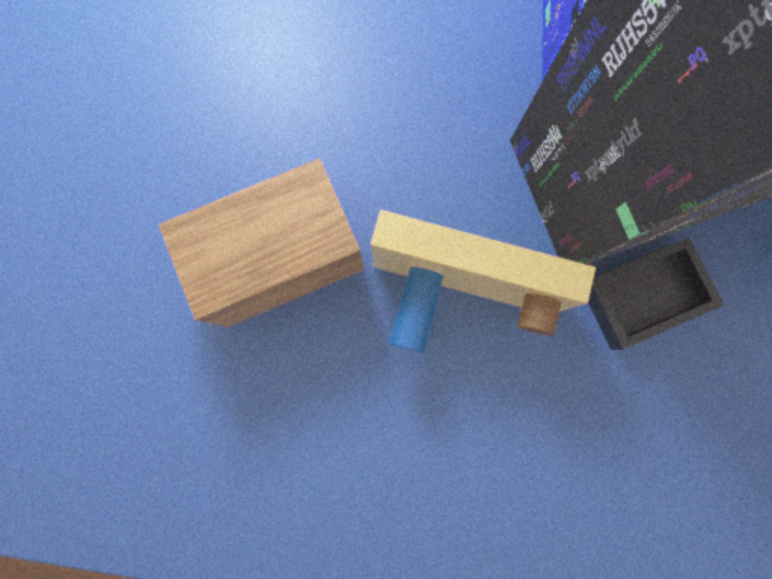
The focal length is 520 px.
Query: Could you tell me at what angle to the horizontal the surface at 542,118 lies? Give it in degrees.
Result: 90°
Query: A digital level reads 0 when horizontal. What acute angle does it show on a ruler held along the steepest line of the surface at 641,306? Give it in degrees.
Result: 0°
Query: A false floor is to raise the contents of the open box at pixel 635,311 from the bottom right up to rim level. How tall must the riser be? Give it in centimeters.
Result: 1.3 cm
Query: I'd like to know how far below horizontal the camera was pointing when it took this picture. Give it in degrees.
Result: 82°
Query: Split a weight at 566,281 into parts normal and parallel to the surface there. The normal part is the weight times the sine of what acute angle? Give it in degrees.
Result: 90°
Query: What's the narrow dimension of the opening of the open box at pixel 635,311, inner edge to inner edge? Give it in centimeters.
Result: 3.7 cm
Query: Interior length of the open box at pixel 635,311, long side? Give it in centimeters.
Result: 6.2 cm
